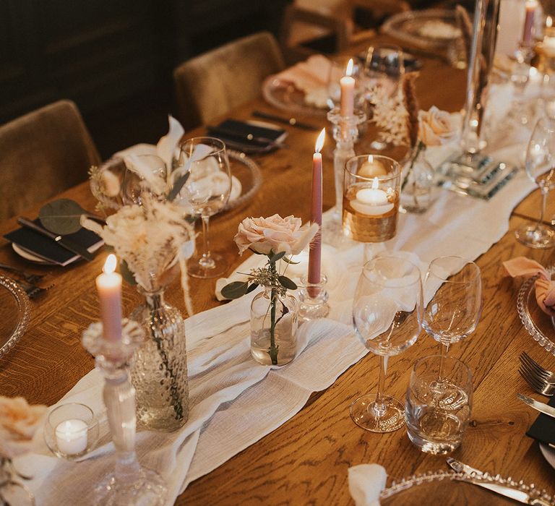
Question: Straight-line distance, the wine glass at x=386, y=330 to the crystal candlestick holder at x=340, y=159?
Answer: roughly 0.45 m

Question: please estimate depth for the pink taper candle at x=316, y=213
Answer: roughly 1.36 m

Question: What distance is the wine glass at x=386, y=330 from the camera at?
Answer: roughly 1.23 m

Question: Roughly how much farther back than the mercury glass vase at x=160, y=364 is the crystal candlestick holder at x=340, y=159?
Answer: roughly 0.42 m

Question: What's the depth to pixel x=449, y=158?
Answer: roughly 1.85 m

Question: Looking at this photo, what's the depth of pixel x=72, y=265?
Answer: roughly 1.54 m

